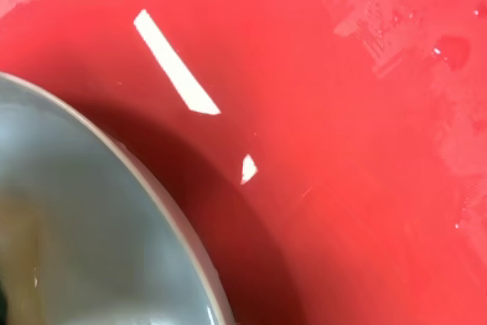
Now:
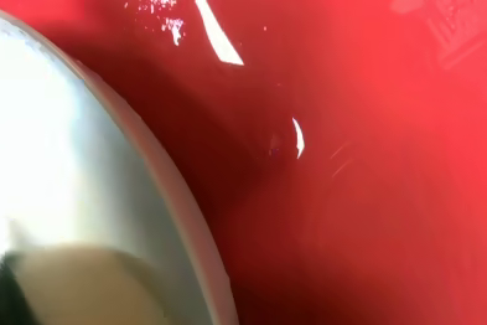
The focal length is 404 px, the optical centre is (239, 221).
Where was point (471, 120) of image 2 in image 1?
[402, 117]
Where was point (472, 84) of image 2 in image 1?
[400, 89]
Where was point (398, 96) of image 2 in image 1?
[344, 101]
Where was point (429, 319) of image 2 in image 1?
[383, 282]
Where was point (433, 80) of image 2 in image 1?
[370, 87]
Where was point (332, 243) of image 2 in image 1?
[300, 226]
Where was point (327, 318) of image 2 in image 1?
[300, 292]
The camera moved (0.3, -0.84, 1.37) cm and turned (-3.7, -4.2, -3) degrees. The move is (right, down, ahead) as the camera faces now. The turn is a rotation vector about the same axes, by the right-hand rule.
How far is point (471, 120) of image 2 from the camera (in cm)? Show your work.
Same point in image 1: (402, 117)
Lens distortion: small
Without the rotation = (402, 117) rotated by (3.7, 4.2, 3) degrees = (447, 95)
Shift in y = 95 - 120 = -25 px
Pixels from centre = 95 - 221 = -126 px
Depth = (focal length · move down - pixels from centre · move ahead) / shift = (404 · (-0.84) - (-126) · 1.37) / (-25) = (-339.36 - (-172.62)) / (-25) = -166.74 / (-25) = 6.7 cm
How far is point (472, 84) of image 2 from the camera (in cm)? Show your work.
Same point in image 1: (400, 89)
Lens distortion: small
Without the rotation = (400, 89) rotated by (3.7, 4.2, 3) degrees = (448, 64)
Shift in x = 448 - 472 = -24 px
Pixels from centre = 448 - 239 = 209 px
Depth = (focal length · move right - pixels from centre · move ahead) / shift = (404 · 0.3 - 209 · 1.37) / (-24) = (121.2 - 286.33) / (-24) = -165.13 / (-24) = 6.9 cm
